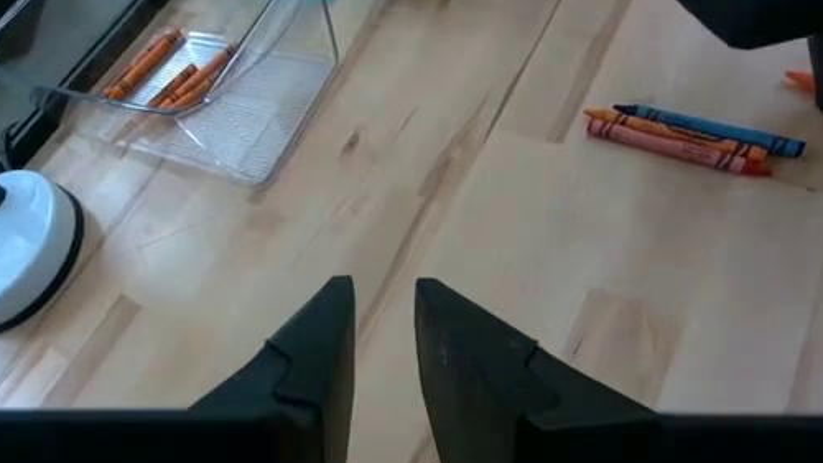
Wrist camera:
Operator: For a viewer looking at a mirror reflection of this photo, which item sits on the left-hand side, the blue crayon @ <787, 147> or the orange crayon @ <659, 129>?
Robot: the blue crayon
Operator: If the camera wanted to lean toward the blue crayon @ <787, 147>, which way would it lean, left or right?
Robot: right
